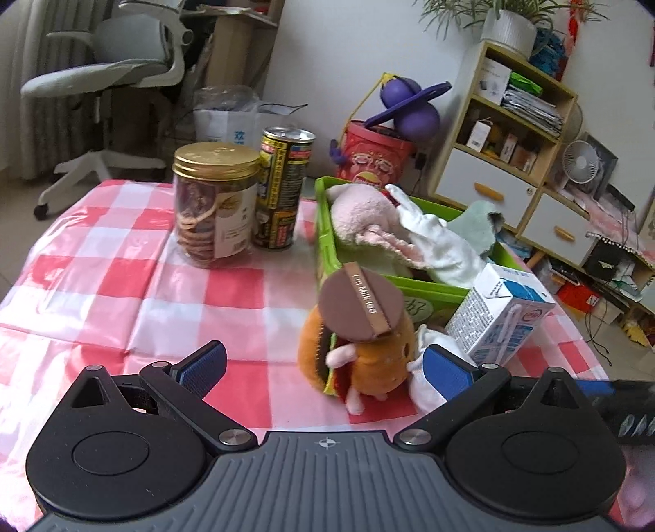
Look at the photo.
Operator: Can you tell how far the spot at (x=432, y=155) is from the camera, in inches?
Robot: 43.1
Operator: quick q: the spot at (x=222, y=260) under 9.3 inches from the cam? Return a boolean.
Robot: False
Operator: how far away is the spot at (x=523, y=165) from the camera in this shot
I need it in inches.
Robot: 37.5
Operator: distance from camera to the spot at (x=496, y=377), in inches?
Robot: 3.4
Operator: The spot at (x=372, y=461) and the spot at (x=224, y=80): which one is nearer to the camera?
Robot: spot at (x=372, y=461)
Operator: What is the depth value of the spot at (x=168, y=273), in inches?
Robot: 10.5
